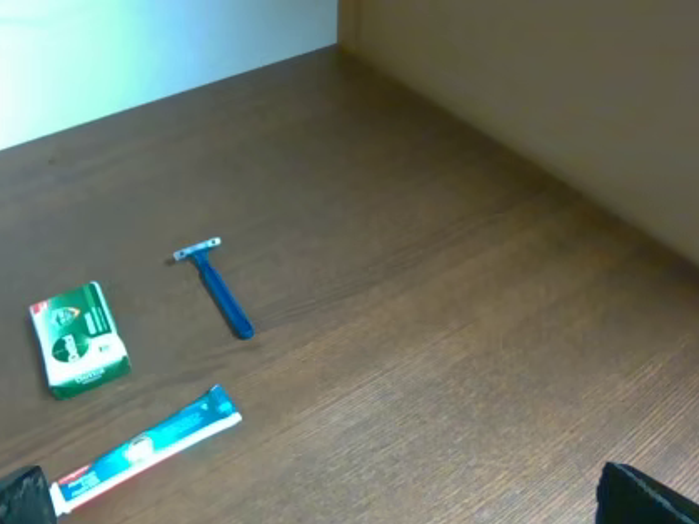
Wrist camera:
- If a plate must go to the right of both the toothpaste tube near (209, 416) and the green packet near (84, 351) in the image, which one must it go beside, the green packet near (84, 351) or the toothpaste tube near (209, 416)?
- the toothpaste tube
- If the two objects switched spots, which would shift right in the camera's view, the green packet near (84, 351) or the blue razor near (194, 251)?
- the green packet
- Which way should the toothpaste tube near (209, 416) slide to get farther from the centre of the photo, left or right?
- left
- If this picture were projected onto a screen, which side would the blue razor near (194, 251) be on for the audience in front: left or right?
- left
